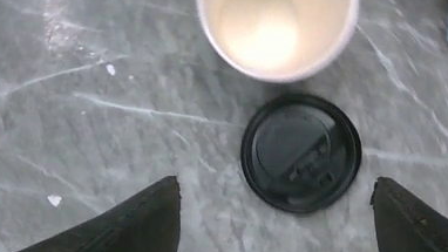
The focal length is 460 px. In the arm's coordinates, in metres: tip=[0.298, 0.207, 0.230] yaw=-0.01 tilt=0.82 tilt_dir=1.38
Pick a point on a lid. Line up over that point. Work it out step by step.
Lid: at (300, 143)
Going straight down, the gripper lands at: (237, 136)
Offset right in the image ≈ 0.048 m
Offset up in the image ≈ -0.006 m
Image right, in the arm's axes = (cos(yaw), sin(yaw)) = (cos(-0.01), sin(-0.01)) = (1.000, -0.010)
Image up, in the arm's axes = (-sin(yaw), cos(yaw)) = (0.010, 1.000)
Move = offset right × image right + offset up × image up = 0.048 × (1.000, -0.010) + (-0.006) × (0.010, 1.000) = (0.048, -0.006) m
Goal = tip + move = (0.298, 0.207) + (0.048, -0.006) = (0.346, 0.201) m
Length of the move = √(0.048² + (-0.006)²) = 0.048 m
Already lined up (within 0.02 m)? 0.048 ≥ 0.02, so no
